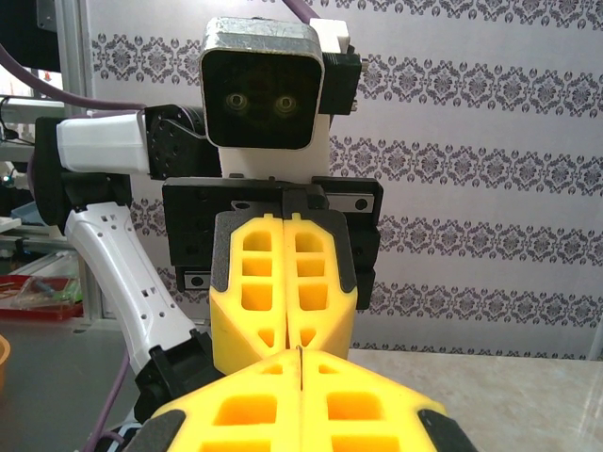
Q: What is the distance between the camera and the spot at pixel column 449, row 138?
A: 64.4 cm B: 126.5 cm
A: A
Q: What is the distance between the camera and the spot at pixel column 218, row 280?
A: 12.2 cm B: 24.1 cm C: 47.6 cm D: 6.2 cm
A: A
Q: What is the distance between the camera and the spot at pixel column 133, row 298?
A: 38.7 cm B: 84.4 cm C: 184.2 cm D: 17.7 cm
A: A
Q: What is the distance between the camera and the spot at pixel column 330, row 395?
A: 3.3 cm B: 6.9 cm C: 14.4 cm
A: B
Q: What is the distance between the camera and the spot at pixel column 164, row 399?
A: 53.6 cm B: 35.1 cm
A: B
Q: What is the distance between the camera and the spot at pixel column 188, row 40?
A: 103.5 cm B: 19.6 cm C: 34.2 cm D: 59.5 cm
A: D
Q: At what distance from the camera does the spot at pixel column 256, row 215 appear?
A: 37.6 cm B: 59.9 cm C: 23.6 cm D: 14.8 cm
A: D
Q: Give the 3D distance separating the spot at pixel column 330, row 395 and the spot at pixel column 188, row 40.
A: 65.2 cm B: 35.0 cm
A: A
